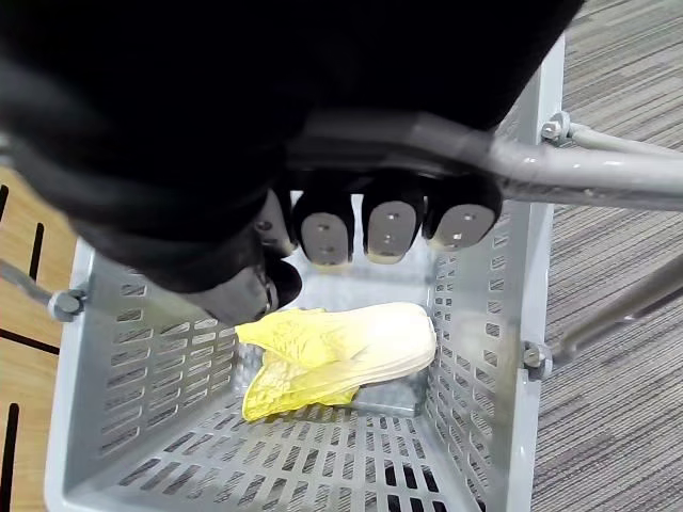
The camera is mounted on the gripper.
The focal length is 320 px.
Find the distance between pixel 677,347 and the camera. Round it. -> The camera is 50 cm from pixel 677,347.
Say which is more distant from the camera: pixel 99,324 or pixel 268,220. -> Pixel 99,324 is more distant.
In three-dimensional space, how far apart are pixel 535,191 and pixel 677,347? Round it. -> Around 67 cm.
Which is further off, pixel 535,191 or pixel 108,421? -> That would be pixel 108,421.
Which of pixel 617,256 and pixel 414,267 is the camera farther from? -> Pixel 617,256 is further.
